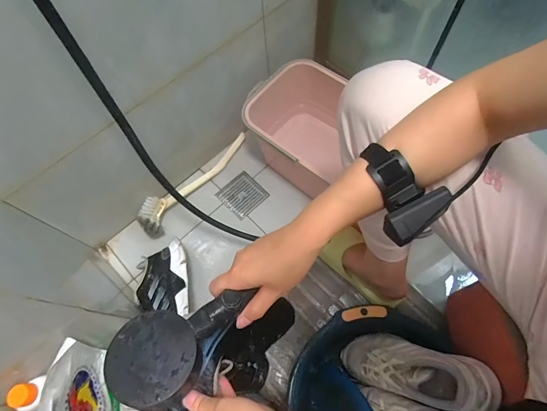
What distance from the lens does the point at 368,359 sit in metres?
0.610

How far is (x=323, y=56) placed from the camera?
36.65 inches

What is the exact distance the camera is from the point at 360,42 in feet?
2.747

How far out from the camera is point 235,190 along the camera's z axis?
90.6cm

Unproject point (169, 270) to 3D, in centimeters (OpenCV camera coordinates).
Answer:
(-22.4, 13.8, 72.2)

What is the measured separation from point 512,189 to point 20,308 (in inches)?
22.83

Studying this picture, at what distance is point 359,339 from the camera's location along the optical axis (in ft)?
2.246

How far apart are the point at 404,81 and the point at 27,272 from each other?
0.536m

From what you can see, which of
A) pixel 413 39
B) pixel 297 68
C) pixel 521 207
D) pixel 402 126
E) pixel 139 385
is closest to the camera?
pixel 139 385

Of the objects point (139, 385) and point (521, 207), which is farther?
point (521, 207)

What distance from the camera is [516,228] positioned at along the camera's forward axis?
39.3 centimetres

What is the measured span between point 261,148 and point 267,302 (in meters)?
0.603

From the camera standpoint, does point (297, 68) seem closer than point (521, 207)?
No

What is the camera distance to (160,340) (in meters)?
0.335

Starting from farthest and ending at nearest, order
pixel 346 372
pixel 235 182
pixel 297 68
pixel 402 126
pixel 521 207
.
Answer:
pixel 235 182
pixel 297 68
pixel 346 372
pixel 521 207
pixel 402 126

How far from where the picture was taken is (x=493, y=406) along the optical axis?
498 millimetres

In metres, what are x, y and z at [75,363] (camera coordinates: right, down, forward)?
(-0.295, 0.235, 0.501)

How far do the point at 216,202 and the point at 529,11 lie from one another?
0.704 metres

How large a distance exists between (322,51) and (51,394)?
0.924m

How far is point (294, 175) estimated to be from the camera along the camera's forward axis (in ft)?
2.858

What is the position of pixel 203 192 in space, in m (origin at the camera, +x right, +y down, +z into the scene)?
(-0.182, -0.033, 0.876)

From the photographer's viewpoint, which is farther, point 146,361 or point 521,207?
point 521,207

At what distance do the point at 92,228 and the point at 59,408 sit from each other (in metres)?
0.409
